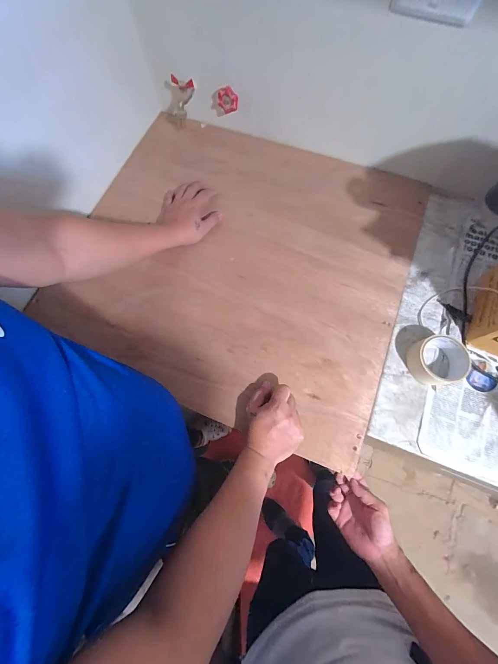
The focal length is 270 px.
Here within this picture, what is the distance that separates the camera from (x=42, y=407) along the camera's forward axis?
22.0cm

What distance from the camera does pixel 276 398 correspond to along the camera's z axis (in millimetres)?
464

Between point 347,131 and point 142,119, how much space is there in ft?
1.54

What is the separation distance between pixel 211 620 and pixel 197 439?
104.9 cm

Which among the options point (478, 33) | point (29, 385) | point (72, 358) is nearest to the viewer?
point (29, 385)

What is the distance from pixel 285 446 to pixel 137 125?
69.9 cm

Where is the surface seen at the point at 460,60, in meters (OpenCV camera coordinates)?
(0.359, -0.460, 0.464)

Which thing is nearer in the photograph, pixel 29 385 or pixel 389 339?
pixel 29 385

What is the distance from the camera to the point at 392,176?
0.65 m

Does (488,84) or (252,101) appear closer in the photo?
(488,84)

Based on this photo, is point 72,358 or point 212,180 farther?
point 212,180

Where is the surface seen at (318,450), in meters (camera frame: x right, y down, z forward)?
(0.126, 0.213, 0.493)

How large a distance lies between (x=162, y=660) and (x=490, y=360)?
2.132ft

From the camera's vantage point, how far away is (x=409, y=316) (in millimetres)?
560

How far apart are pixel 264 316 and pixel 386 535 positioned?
43.7 centimetres

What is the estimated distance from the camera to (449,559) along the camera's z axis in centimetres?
118.0

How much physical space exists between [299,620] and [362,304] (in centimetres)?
57.5

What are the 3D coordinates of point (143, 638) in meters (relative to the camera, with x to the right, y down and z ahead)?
(-0.086, 0.251, 0.225)

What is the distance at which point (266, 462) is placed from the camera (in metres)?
0.44

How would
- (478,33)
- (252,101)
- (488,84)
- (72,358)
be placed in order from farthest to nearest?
(252,101)
(488,84)
(478,33)
(72,358)

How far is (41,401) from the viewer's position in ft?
0.72

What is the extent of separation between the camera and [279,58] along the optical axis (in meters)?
0.54

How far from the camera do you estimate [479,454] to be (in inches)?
19.03
